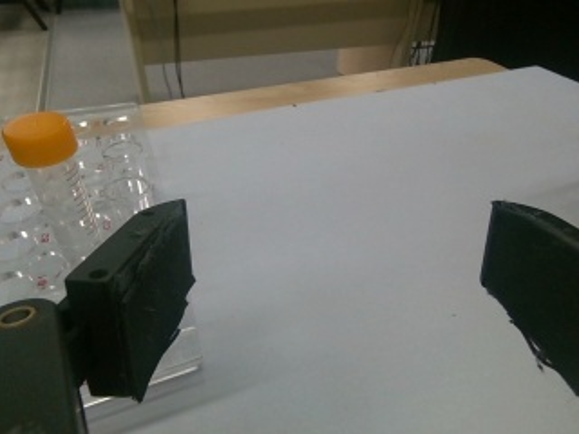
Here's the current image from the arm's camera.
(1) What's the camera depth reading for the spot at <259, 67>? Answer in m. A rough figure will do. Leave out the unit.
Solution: 2.3
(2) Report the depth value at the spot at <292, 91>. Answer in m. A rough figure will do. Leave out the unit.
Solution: 0.5
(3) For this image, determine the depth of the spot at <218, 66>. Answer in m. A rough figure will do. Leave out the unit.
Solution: 2.3
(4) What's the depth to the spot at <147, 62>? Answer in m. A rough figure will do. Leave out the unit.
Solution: 1.4
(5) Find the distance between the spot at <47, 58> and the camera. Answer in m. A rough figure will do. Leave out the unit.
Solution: 2.4
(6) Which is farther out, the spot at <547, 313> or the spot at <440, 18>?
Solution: spot at <440, 18>
